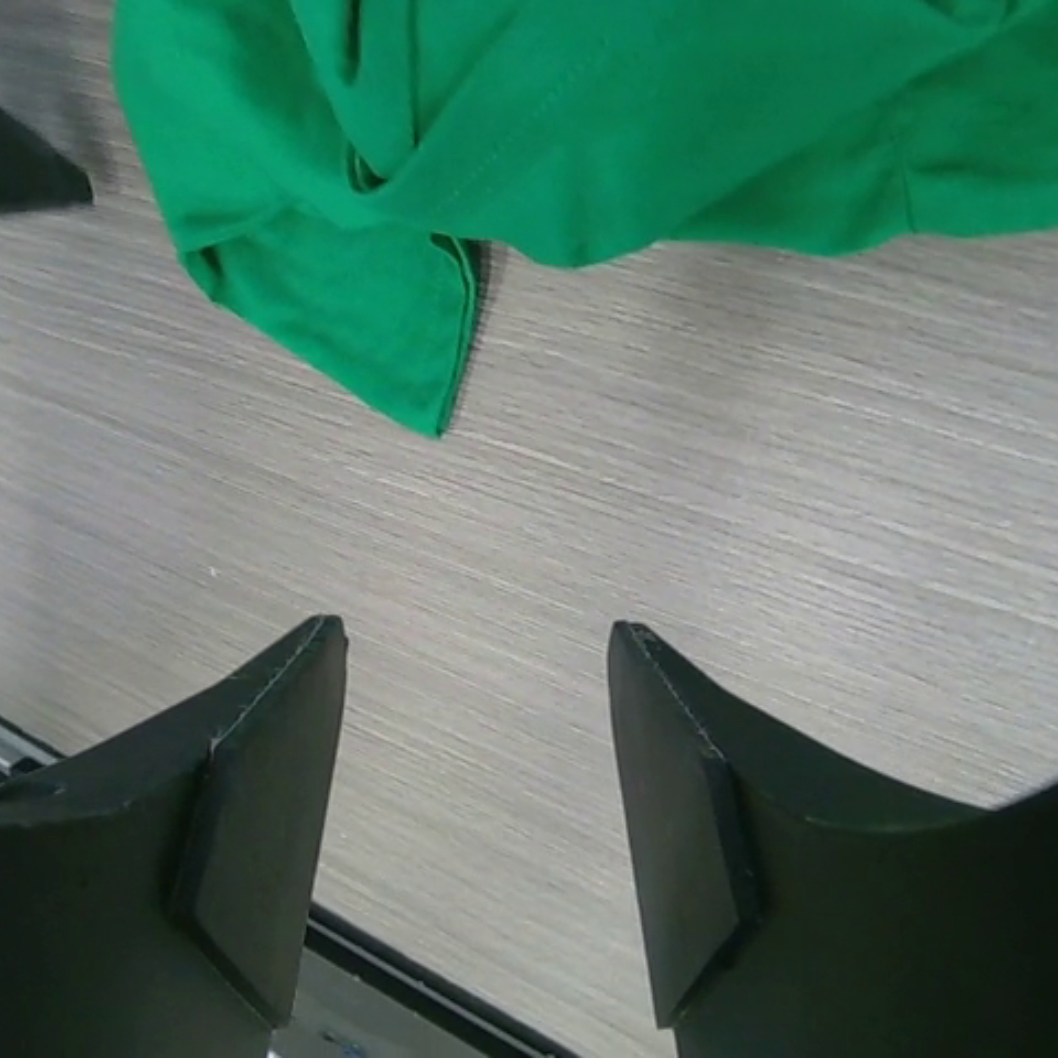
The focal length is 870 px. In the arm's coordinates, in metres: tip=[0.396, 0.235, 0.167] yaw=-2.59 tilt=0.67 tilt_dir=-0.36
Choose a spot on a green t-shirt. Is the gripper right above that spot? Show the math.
Green t-shirt: at (825, 120)
Spot straight below the gripper: (687, 437)
Gap right in the image ~ 0.035 m
Gap up in the image ~ 0.088 m
Image right, in the arm's axes = (cos(yaw), sin(yaw)) = (cos(-2.59), sin(-2.59)) = (-0.852, -0.524)
Image up, in the arm's axes = (-sin(yaw), cos(yaw)) = (0.524, -0.852)
Move = gap right * image right + gap up * image up = 0.035 * (-0.852, -0.524) + 0.088 * (0.524, -0.852) = (0.016, -0.093) m
Target = tip + move = (0.396, 0.235) + (0.016, -0.093) = (0.412, 0.142) m
Length of the move = sqrt(0.016**2 + (-0.093)**2) = 0.094 m
Lined up (within 0.02 m)? 0.094 >= 0.02, so no
